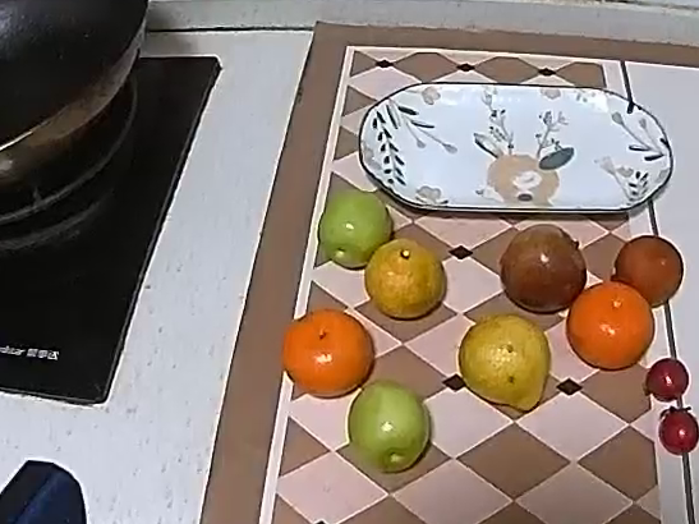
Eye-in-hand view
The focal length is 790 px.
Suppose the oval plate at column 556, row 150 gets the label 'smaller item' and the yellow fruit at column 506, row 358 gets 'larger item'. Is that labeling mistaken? yes
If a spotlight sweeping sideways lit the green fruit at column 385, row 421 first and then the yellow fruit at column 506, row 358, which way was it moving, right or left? right
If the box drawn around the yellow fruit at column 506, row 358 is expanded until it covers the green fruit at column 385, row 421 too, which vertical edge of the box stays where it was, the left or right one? right
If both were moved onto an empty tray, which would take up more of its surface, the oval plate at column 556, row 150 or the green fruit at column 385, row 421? the oval plate
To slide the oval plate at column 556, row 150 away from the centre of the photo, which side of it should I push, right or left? left
